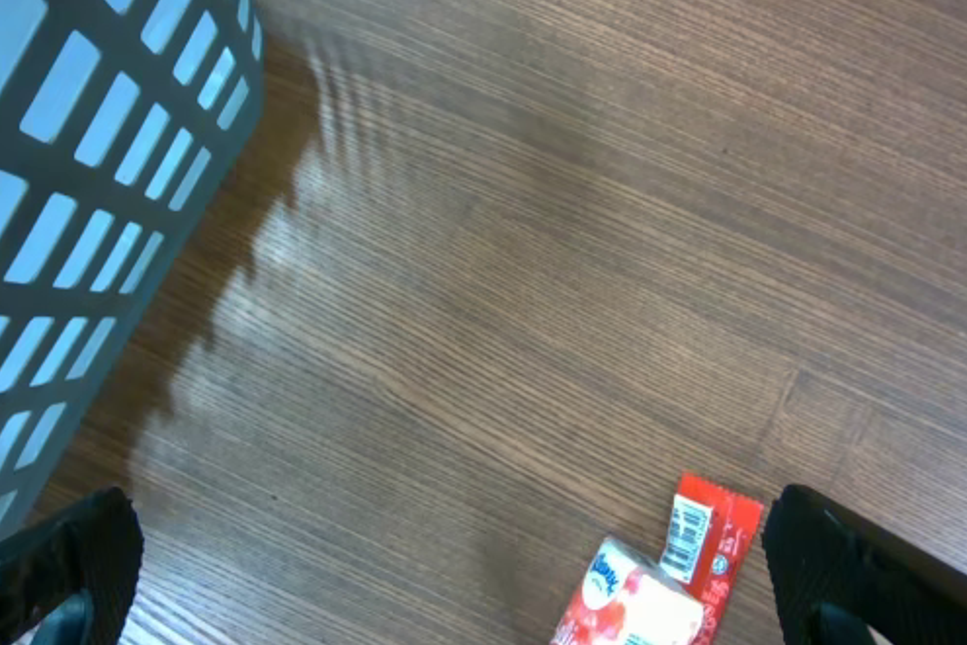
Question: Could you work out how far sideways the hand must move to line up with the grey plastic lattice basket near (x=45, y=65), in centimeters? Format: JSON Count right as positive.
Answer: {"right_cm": -9.0}

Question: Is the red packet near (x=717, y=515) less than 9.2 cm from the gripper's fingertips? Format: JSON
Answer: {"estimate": false}

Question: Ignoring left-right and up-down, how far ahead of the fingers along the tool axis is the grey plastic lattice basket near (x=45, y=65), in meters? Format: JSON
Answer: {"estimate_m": 0.077}

